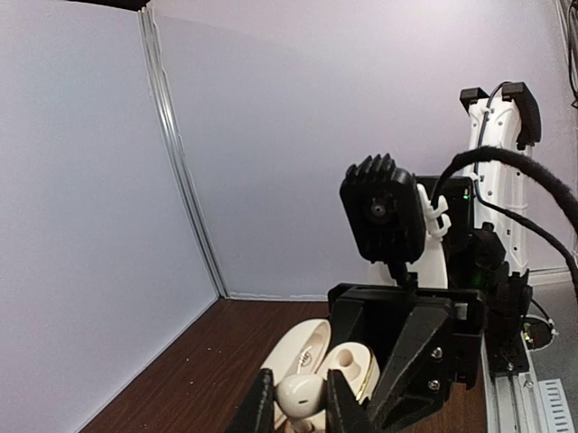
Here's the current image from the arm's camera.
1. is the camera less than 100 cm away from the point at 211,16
Yes
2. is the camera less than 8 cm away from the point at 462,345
No
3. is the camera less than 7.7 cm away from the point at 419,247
No
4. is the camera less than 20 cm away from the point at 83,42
No
